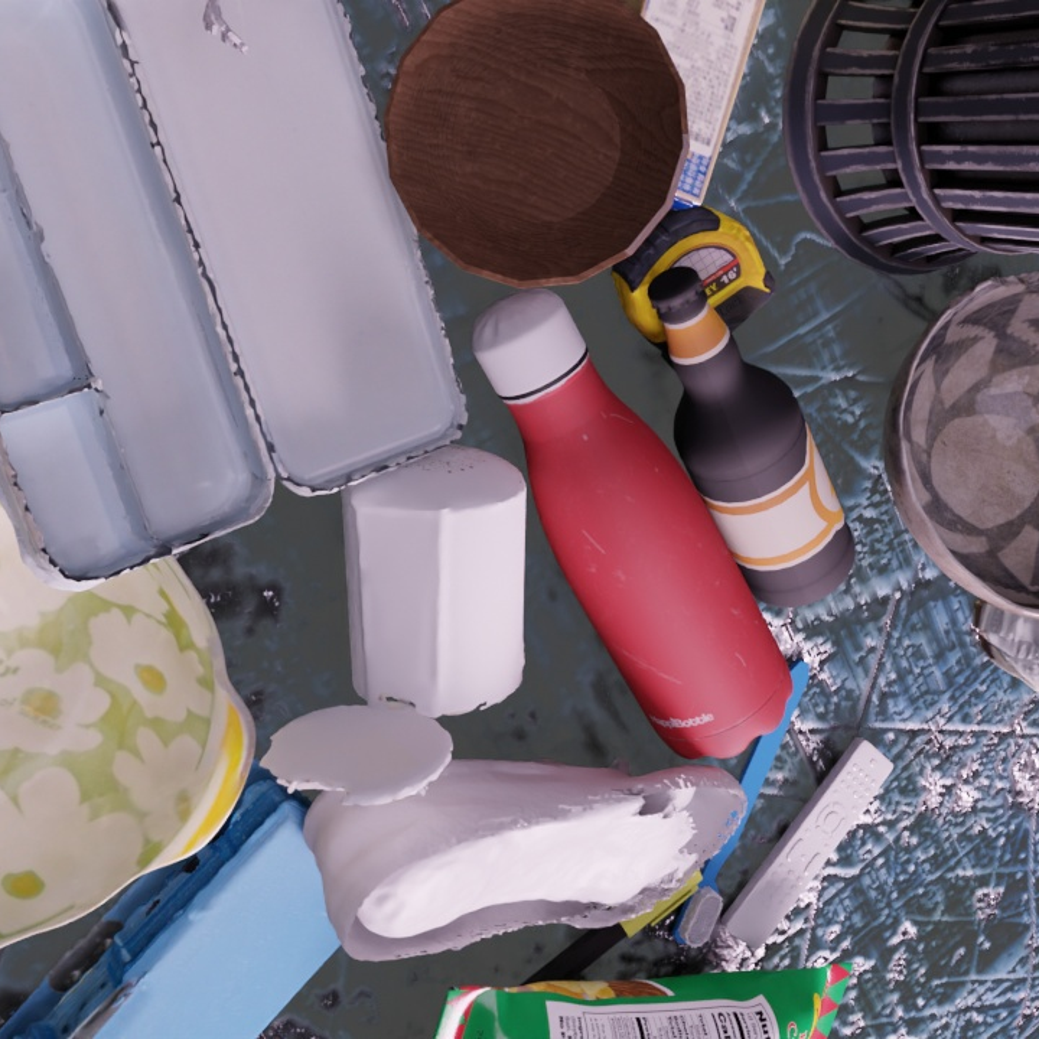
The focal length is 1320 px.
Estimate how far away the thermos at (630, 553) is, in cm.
60.1
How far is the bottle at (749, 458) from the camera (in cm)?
60.7
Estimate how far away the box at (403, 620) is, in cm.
52.7
